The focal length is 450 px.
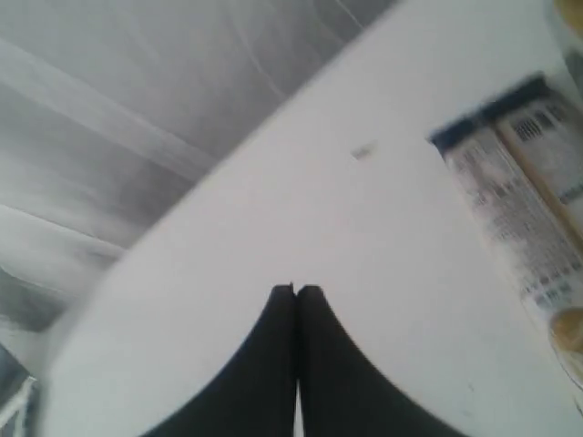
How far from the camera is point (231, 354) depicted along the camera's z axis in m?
0.427

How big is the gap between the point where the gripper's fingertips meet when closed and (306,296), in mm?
14

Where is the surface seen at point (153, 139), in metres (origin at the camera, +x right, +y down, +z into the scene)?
(-0.204, -0.088, 0.673)

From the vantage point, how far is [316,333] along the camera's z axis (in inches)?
3.55

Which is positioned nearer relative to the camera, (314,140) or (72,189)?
(314,140)

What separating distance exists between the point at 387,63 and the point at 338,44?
17.0cm

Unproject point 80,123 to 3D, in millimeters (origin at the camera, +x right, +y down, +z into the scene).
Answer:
(-290, -104, 627)

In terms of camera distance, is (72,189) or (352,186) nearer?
(352,186)

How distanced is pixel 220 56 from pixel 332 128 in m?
0.212

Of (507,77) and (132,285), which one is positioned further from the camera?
(132,285)

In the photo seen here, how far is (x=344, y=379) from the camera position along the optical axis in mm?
75

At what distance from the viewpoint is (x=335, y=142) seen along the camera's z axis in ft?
1.603

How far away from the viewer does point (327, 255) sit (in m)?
0.409

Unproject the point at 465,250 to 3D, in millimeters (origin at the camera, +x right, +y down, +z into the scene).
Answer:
(125, 37, 319)

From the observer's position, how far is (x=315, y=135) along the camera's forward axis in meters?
0.522

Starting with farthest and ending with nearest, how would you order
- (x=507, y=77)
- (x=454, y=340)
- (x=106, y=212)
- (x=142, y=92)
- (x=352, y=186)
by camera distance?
(x=106, y=212) > (x=142, y=92) > (x=352, y=186) > (x=507, y=77) > (x=454, y=340)

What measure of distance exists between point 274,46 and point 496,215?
16.99 inches

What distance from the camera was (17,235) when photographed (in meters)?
0.714

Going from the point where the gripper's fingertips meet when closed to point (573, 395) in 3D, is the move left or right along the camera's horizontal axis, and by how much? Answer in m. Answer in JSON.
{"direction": "right", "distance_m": 0.134}

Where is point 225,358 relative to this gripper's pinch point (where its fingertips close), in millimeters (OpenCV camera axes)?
(-63, 121, 311)

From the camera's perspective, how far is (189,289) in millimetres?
535

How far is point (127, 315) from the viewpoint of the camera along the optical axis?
606 millimetres

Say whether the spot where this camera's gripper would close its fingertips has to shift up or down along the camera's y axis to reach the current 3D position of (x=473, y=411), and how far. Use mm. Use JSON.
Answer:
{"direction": "down", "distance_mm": 92}

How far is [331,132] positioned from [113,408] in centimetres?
40.0

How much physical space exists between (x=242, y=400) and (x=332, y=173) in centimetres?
40.5

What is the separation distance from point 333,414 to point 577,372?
0.207m

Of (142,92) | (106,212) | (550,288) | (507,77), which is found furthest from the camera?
(106,212)
